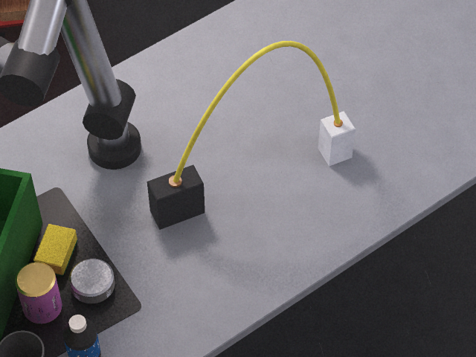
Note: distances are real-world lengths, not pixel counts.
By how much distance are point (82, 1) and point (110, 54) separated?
147.9cm

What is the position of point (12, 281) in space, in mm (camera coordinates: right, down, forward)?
(-425, 194, 2300)

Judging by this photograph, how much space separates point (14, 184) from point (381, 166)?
2.464 ft

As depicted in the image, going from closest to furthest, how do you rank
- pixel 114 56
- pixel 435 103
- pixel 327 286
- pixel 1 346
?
pixel 1 346, pixel 435 103, pixel 327 286, pixel 114 56

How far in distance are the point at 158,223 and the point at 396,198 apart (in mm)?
486

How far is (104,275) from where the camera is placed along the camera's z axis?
2329mm

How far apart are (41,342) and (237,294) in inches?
15.44

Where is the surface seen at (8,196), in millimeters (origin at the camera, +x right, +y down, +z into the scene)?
(-444, 35, 2363)

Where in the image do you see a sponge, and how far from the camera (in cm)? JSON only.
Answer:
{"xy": [56, 248], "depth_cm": 235.9}

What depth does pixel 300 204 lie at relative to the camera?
2.47m

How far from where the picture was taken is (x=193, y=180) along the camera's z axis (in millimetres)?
2374

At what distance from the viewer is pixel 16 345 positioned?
87.59 inches

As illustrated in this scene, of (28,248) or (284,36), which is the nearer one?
(28,248)

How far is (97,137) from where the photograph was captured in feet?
8.28

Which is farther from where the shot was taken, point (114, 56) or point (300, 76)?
point (114, 56)

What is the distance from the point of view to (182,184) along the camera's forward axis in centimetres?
236.8

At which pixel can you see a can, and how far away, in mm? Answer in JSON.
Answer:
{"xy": [39, 292], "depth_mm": 2221}

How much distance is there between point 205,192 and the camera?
8.156ft

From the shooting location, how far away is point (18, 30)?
3.72m
